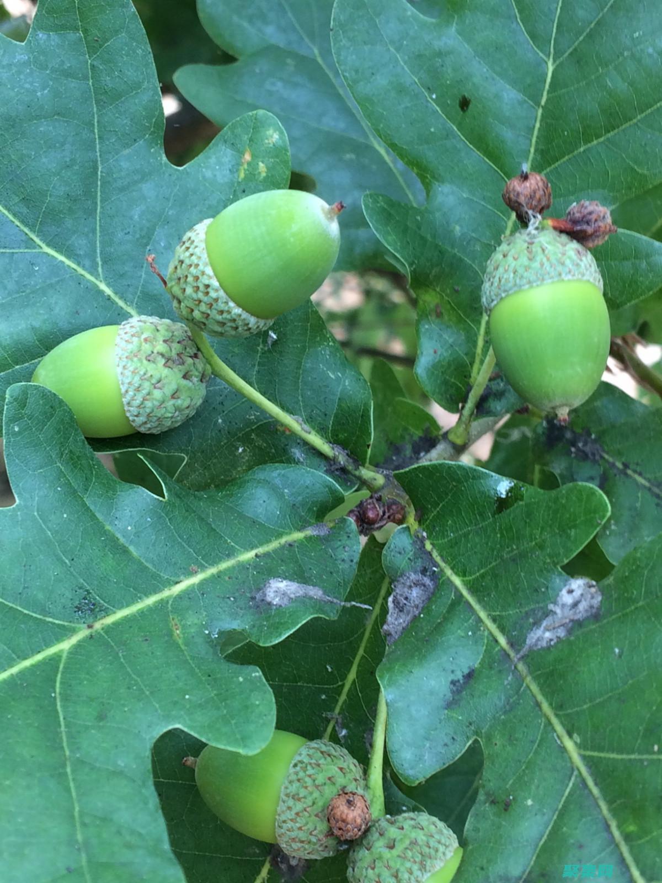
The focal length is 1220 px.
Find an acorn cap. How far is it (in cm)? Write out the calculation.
Pixel: (536, 264)
Edges: (485, 275), (590, 253)
Apparent size = √((590 − 485)² + (275 − 253)²) = 107 px
True size ≈ 1.5 cm
Distance from the camera = focal length × true size / apparent size = 1220 × 1.5 / 107 = 17.1 cm
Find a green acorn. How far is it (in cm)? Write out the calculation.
Pixel: (547, 318)
Edges: (529, 228), (565, 415)
Apparent size = √((565 − 529)² + (415 − 228)²) = 190 px
True size ≈ 2.7 cm
Distance from the camera = focal length × true size / apparent size = 1220 × 2.7 / 190 = 17.3 cm
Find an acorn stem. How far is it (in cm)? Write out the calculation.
Pixel: (285, 418)
Edges: (188, 326), (379, 488)
Apparent size = √((379 − 188)² + (488 − 326)²) = 250 px
True size ≈ 4.1 cm
Distance from the camera = focal length × true size / apparent size = 1220 × 4.1 / 250 = 20.0 cm
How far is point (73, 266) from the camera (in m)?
0.198
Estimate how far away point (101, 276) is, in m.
0.199
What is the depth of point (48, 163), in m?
0.194
